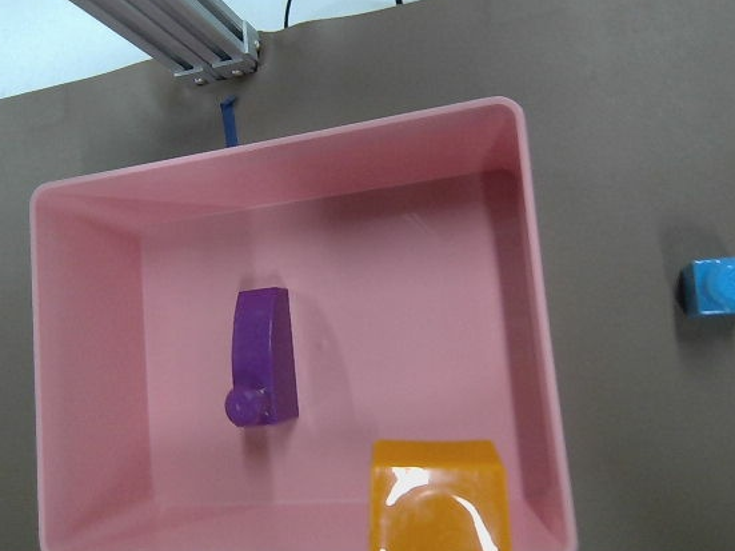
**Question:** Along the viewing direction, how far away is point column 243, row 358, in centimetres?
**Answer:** 42.9 centimetres

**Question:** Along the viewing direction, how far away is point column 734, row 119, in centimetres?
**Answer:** 38.7 centimetres

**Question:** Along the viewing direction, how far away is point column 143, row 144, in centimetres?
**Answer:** 51.8 centimetres

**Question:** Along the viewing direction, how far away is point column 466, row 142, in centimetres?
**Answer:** 37.7 centimetres

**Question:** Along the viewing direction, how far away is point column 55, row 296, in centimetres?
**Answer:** 42.2 centimetres

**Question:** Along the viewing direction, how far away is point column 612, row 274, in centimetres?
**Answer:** 39.9 centimetres

